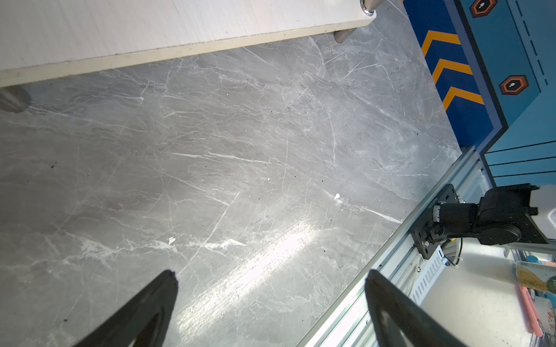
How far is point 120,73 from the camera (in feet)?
0.71

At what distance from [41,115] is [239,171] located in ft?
0.64

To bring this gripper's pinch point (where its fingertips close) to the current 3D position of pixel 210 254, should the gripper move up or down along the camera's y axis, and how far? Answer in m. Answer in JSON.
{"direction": "down", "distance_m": 0.042}

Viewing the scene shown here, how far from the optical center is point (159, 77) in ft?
0.76

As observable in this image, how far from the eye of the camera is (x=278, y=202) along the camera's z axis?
0.28 metres

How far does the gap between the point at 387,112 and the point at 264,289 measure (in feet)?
1.33

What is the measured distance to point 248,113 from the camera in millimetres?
275

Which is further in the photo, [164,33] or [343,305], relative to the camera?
[343,305]

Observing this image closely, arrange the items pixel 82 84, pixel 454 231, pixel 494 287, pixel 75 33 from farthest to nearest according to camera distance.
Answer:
pixel 494 287 → pixel 454 231 → pixel 82 84 → pixel 75 33

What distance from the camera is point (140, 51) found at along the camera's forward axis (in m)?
0.17

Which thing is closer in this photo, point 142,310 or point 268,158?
point 142,310

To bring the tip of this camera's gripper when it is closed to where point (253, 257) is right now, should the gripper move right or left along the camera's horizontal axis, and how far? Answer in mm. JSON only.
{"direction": "left", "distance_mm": 22}

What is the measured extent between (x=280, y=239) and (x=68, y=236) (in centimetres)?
22.2

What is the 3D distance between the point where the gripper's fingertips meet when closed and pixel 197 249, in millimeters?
159

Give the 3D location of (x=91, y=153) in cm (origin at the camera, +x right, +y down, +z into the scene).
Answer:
(-17.9, -1.6, 19.5)

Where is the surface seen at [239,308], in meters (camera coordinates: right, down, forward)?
(-0.038, 0.156, 0.235)

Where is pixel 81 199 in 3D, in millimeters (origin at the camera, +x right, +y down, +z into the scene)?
(-182, 27, 187)

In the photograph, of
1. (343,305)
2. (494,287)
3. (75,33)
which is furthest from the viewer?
(494,287)

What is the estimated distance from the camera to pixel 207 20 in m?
0.20

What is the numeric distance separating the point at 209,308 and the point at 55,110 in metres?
0.25

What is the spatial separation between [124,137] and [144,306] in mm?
194

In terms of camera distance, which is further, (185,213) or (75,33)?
(185,213)

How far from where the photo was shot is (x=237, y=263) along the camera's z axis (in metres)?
0.24

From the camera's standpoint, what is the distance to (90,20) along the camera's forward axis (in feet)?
0.51

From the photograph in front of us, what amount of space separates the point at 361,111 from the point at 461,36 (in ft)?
1.37

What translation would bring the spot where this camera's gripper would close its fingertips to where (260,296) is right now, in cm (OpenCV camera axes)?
(-1.2, 10.0, 15.4)

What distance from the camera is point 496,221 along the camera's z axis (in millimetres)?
329
